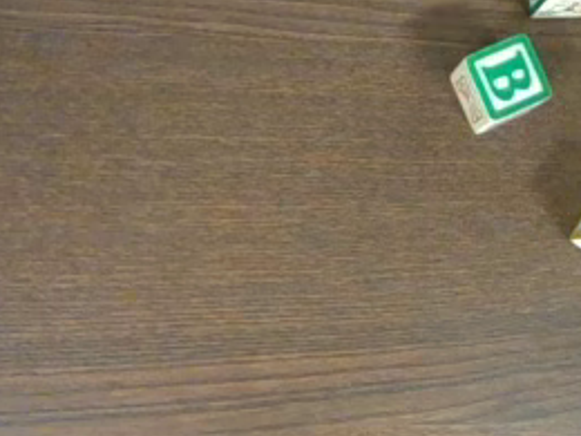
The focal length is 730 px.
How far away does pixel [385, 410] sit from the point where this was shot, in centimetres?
32.0 centimetres
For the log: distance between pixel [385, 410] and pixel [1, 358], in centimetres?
16.3 centimetres
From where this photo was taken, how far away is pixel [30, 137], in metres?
0.334 metres
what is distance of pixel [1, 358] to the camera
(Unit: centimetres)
32.8 centimetres
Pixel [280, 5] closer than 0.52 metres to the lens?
Yep
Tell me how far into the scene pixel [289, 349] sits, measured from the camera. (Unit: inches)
12.7 inches
